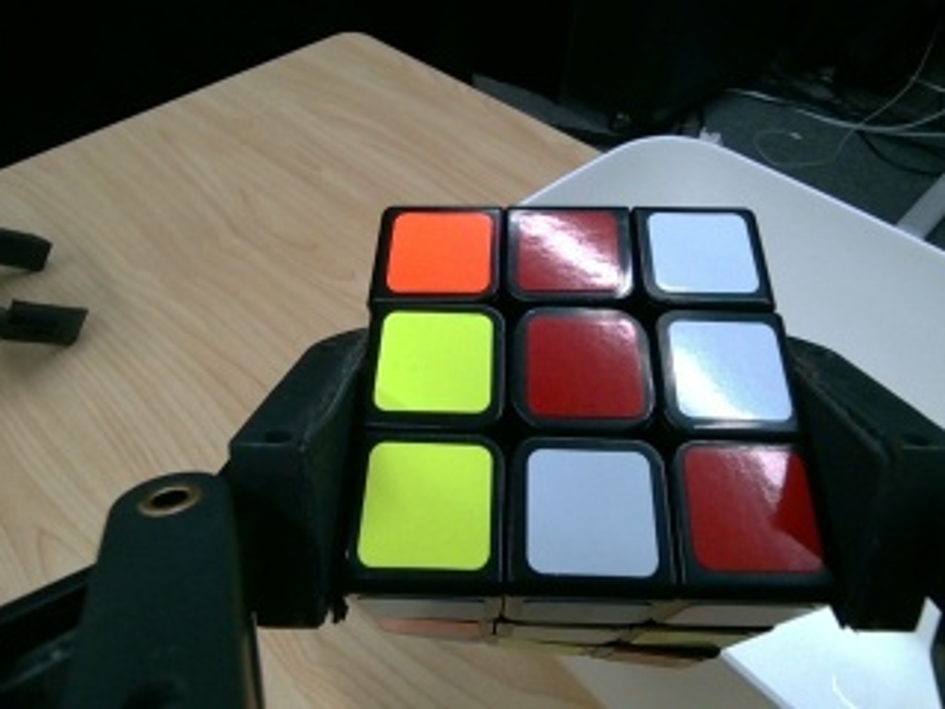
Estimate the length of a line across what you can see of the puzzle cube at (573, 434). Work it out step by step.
Real size ≈ 5.8 cm
Opposite edges: (358, 434), (798, 434)
Size in the image = 798 − 358 = 440 px
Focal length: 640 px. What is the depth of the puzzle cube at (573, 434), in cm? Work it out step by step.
Depth = focal length × real size / size in the image = 640 × 5.8 / 440 = 8.4 cm
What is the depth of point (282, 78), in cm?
60.1
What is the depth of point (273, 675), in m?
0.278
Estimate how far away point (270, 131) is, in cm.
54.4
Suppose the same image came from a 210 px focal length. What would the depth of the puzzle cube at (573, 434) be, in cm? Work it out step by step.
Depth = focal length × real size / size in the image = 210 × 5.8 / 440 = 2.8 cm
